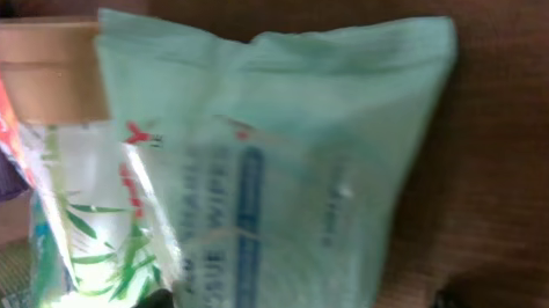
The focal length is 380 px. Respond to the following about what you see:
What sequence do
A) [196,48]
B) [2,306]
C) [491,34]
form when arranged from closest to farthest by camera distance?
[491,34]
[196,48]
[2,306]

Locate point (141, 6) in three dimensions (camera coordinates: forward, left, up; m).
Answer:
(0.150, 0.051, 0.057)

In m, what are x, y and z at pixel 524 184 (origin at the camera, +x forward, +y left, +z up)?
(0.076, -0.053, -0.007)

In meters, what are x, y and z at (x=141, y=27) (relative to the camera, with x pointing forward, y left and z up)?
(0.105, 0.035, 0.034)

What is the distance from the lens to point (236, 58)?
95 mm

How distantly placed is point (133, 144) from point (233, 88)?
2.7 cm

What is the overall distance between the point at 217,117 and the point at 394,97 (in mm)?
40

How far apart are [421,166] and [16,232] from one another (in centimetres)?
34.7

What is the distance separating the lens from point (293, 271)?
0.085 metres

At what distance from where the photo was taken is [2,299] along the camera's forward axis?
0.179 meters

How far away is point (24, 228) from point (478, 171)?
337 mm

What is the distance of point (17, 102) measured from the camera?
0.118 metres

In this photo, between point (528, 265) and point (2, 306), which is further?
point (2, 306)

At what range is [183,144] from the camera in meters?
0.087

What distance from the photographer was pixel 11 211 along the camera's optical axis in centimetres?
32.1

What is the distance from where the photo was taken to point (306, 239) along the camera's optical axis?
0.275ft

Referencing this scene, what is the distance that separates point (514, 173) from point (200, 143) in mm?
69

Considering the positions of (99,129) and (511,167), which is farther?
(99,129)

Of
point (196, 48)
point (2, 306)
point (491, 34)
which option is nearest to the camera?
point (491, 34)

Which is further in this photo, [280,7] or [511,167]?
[280,7]

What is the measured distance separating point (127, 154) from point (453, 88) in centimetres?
7.8

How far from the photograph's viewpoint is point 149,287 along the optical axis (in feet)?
0.381

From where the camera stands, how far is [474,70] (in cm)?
7.9
